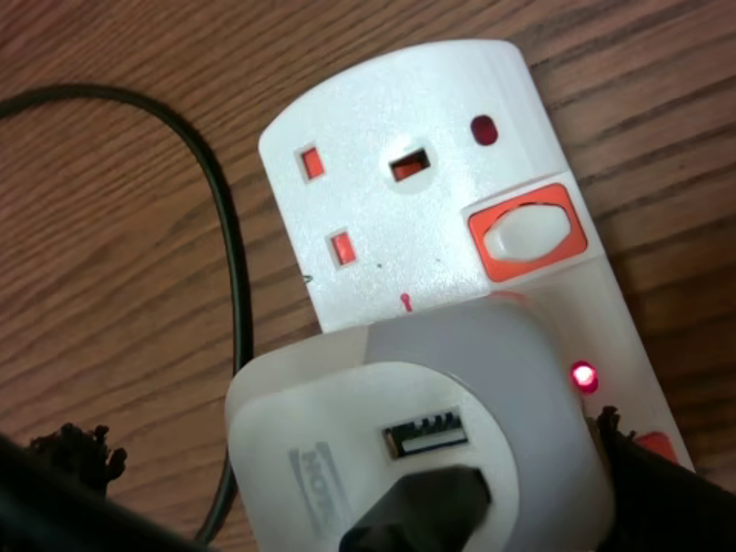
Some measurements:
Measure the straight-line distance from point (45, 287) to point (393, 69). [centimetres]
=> ~16.9 centimetres
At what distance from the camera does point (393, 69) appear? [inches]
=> ~4.3 inches
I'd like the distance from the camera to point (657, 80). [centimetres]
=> ~11.5 centimetres
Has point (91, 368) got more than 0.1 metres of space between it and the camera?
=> yes
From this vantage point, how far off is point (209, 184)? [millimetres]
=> ~163 millimetres
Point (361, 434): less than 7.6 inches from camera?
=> yes
